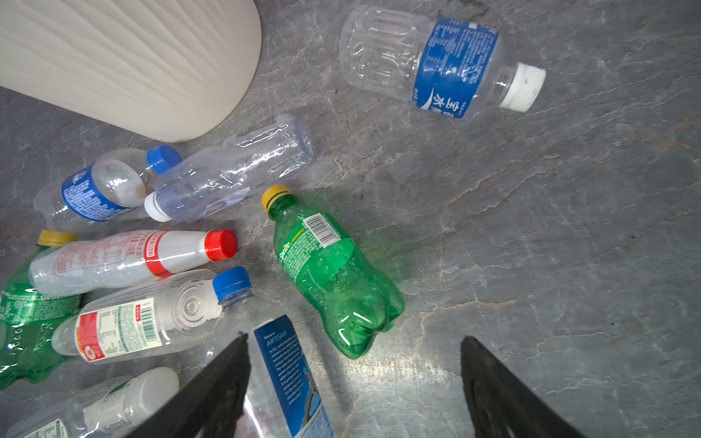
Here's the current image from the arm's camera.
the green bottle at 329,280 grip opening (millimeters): 57
